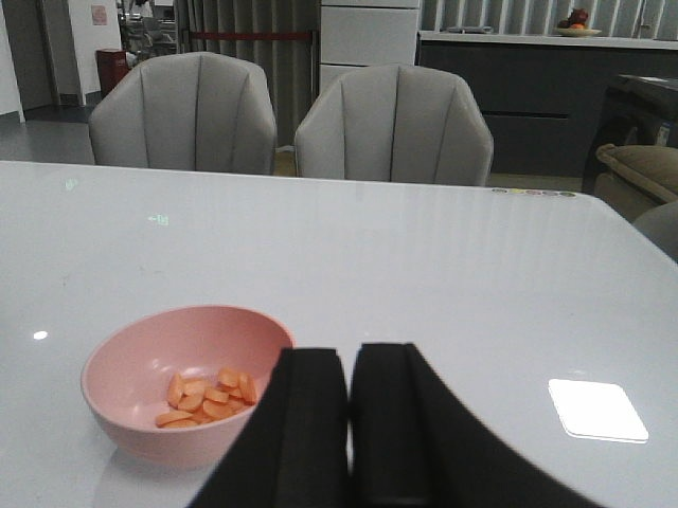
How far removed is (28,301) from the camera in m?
0.512

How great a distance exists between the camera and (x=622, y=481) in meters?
0.333

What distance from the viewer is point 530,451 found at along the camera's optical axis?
1.166 ft

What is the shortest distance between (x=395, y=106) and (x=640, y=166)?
0.697m

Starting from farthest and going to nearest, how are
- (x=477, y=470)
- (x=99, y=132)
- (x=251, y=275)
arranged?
(x=99, y=132) > (x=251, y=275) > (x=477, y=470)

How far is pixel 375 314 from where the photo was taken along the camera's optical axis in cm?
50.8

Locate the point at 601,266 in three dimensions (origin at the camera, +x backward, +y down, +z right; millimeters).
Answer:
(-629, 29, 317)

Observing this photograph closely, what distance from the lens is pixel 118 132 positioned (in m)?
1.335

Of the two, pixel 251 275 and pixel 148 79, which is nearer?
pixel 251 275

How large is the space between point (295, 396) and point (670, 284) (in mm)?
628

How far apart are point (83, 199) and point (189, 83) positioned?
0.706 metres

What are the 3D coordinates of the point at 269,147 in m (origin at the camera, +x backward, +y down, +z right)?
(-1.291, -0.233, -0.164)

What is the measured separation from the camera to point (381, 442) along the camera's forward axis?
0.280 ft

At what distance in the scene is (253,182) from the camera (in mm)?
894

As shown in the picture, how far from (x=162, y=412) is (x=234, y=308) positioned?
3.47 inches

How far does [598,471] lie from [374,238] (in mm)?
392

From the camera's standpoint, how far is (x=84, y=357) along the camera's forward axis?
43.4cm

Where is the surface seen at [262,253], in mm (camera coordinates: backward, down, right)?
(-630, 14, -89)

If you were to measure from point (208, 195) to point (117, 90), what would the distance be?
69.6 centimetres

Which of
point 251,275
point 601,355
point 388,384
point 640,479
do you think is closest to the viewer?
point 388,384

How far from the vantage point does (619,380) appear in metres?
0.428

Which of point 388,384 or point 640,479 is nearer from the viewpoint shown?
point 388,384

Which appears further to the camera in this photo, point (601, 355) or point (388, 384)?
point (601, 355)
